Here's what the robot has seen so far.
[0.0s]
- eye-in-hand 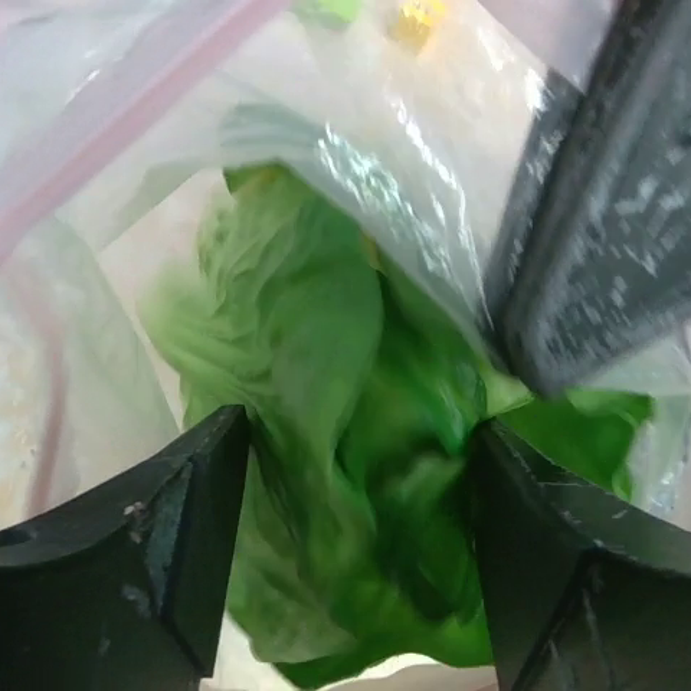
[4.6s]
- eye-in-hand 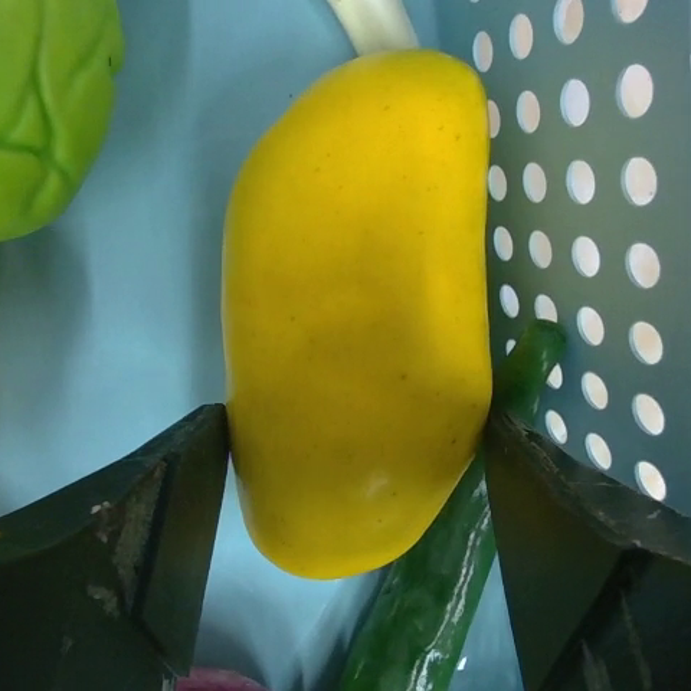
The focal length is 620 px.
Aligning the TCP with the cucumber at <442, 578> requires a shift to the right.
